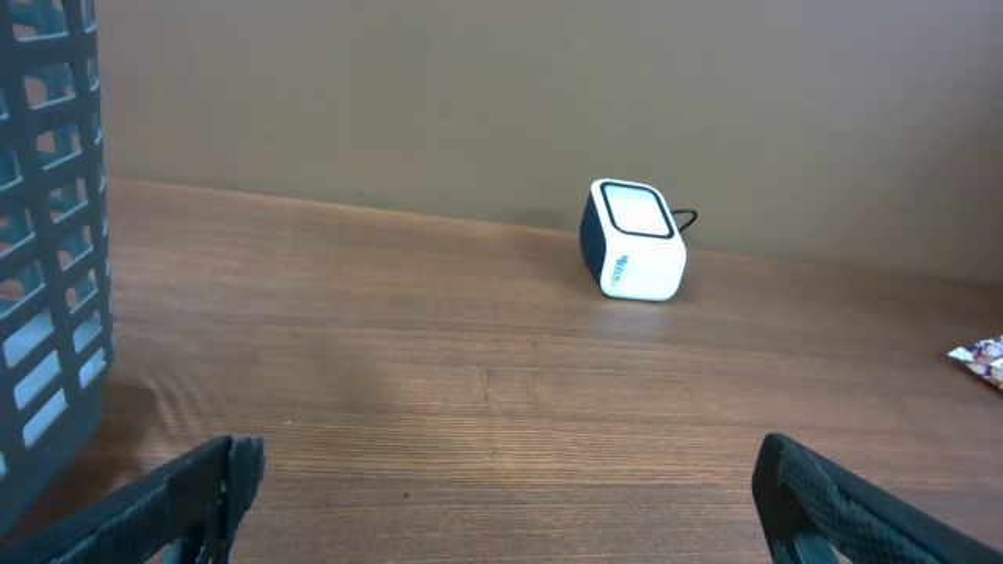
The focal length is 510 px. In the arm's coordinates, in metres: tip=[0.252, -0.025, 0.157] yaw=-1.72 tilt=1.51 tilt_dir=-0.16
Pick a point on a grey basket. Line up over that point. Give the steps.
Grey basket: pixel (57, 342)
Going straight down, the gripper lands: below the image
Gap right in the image ≈ -0.183 m
Gap up in the image ≈ 0.114 m
Image right, in the arm's axes = (cos(yaw), sin(yaw)) = (cos(-1.72), sin(-1.72)) = (-0.149, -0.989)
Image up, in the arm's axes = (-sin(yaw), cos(yaw)) = (0.989, -0.149)
Move = gap right × image right + gap up × image up = -0.183 × (-0.149, -0.989) + 0.114 × (0.989, -0.149) = (0.140, 0.164) m
Target = tip + move = (0.252, -0.025) + (0.140, 0.164) = (0.392, 0.139) m
Length of the move = √(0.140² + 0.164²) = 0.216 m
Lined up before moving (within 0.02 m)? 0.216 ≥ 0.02, so no
